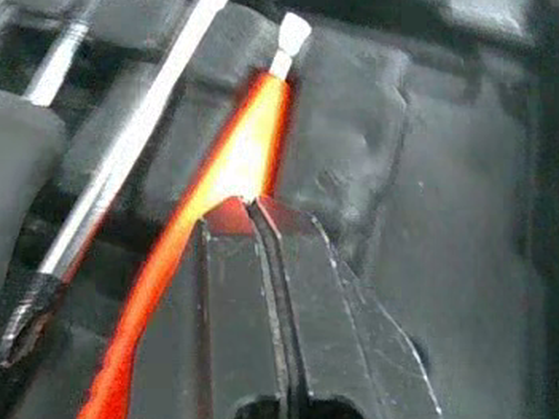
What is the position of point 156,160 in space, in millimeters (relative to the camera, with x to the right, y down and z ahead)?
(-22, -9, 112)

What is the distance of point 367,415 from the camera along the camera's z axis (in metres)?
0.059

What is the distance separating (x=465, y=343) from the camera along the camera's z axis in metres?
0.117

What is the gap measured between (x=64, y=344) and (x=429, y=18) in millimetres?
102

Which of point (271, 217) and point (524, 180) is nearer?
point (271, 217)

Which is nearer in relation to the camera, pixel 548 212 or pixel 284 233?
pixel 284 233

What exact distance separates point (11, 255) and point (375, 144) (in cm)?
6.7

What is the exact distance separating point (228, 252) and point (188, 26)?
66 mm

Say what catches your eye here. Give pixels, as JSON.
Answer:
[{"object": "slim orange screwdriver", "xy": [121, 368]}]

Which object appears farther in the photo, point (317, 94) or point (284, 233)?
point (317, 94)

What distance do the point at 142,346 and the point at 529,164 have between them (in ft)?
0.321

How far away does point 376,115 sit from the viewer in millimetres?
118

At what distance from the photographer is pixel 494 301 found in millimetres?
121

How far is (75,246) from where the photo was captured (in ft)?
0.340

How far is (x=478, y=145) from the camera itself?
13.5 centimetres

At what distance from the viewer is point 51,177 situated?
0.108m

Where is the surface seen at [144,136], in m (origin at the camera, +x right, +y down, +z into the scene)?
(-0.025, -0.014, 0.113)

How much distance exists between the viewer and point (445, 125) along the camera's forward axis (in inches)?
5.39
